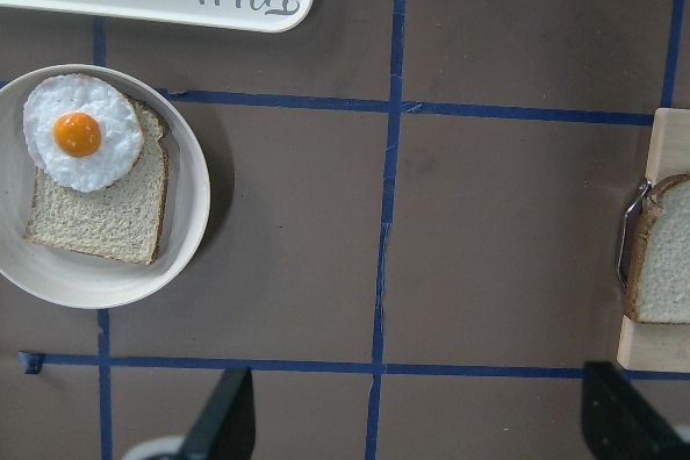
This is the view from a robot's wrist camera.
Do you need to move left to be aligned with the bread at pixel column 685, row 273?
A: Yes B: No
B

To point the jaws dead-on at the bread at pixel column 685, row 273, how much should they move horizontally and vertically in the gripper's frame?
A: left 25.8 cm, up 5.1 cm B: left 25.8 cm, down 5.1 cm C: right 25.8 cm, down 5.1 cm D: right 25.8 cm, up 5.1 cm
C

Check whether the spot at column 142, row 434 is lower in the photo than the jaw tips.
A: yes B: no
A

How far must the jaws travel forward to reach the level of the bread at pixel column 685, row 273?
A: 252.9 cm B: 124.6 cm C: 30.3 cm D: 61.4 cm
C

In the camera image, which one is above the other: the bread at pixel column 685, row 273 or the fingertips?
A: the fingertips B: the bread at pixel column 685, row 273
B

